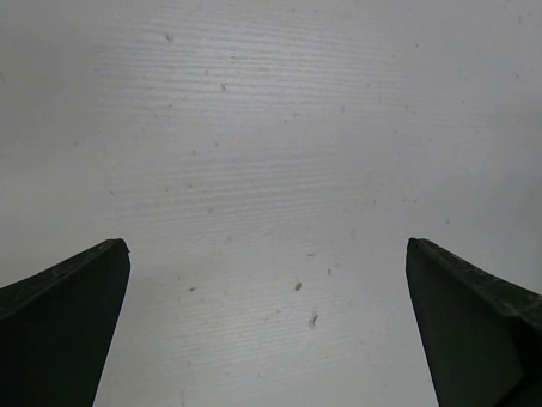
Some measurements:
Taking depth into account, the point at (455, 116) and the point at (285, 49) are 14.3 cm apart.
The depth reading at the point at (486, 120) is 35.6 cm.
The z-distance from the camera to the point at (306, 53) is 29.7 cm.
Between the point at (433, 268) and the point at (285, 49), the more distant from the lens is the point at (285, 49).
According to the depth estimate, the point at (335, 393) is 33.1 cm from the camera.
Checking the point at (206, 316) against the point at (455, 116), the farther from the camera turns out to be the point at (455, 116).
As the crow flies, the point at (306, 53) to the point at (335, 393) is 23.4 cm.
